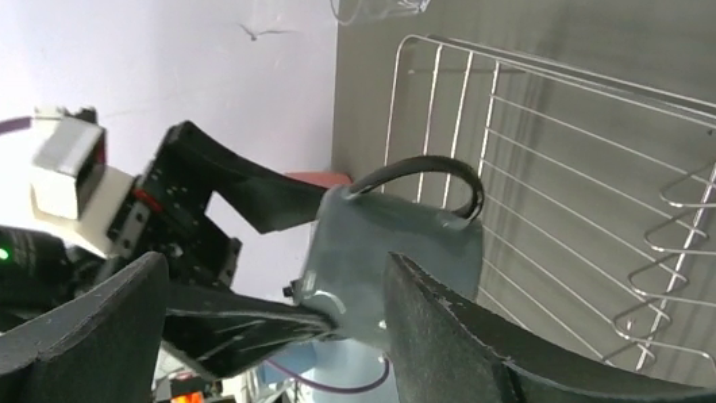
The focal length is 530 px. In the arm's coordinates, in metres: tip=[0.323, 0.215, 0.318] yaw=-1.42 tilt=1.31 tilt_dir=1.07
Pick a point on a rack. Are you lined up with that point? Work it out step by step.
Rack: pixel (599, 167)
Going straight down, the gripper lands: right of the picture
Offset right in the picture ≈ -0.152 m
Offset up in the picture ≈ -0.021 m
Picture right, in the arm's axes = (cos(yaw), sin(yaw)) = (cos(-1.42), sin(-1.42)) = (0.150, -0.989)
Picture up, in the arm's axes = (-sin(yaw), cos(yaw)) = (0.989, 0.150)
Move = offset right * picture right + offset up * picture up = -0.152 * (0.150, -0.989) + (-0.021) * (0.989, 0.150) = (-0.044, 0.147) m
Target = tip + move = (0.323, 0.215) + (-0.044, 0.147) = (0.279, 0.362) m
Distance to move = sqrt((-0.044)^2 + 0.147^2) = 0.153 m
Lined up (within 0.02 m)? 0.153 >= 0.02, so no
